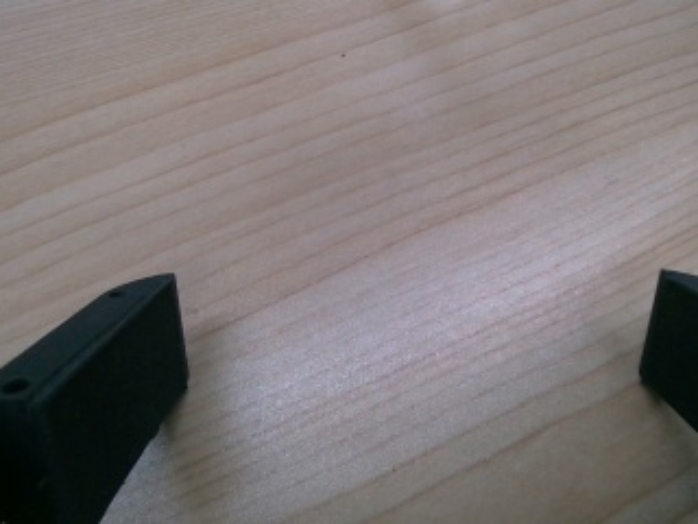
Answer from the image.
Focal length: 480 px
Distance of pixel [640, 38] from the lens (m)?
0.138m, roughly.
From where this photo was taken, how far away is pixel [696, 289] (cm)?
I'd say 7.3cm.
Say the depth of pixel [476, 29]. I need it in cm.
14.1cm from the camera.
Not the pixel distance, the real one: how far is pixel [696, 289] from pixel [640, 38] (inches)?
Approximately 4.0in.
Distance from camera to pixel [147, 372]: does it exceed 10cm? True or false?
false
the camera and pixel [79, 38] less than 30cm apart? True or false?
true
